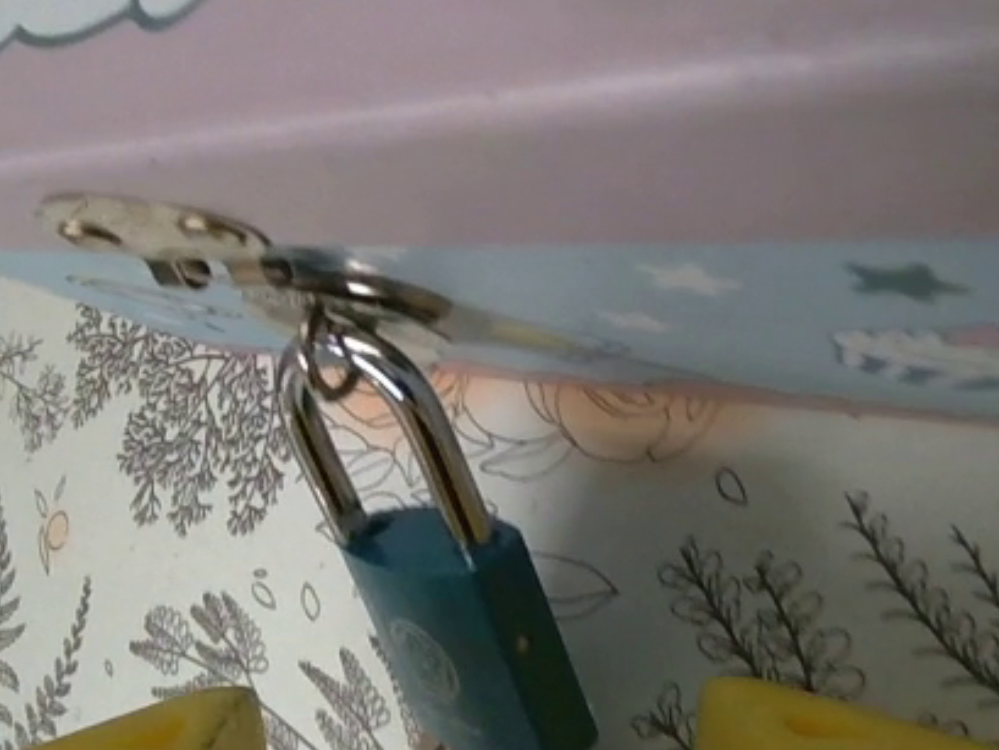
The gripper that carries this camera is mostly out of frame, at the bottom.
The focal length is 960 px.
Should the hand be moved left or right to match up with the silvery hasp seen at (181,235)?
Left.
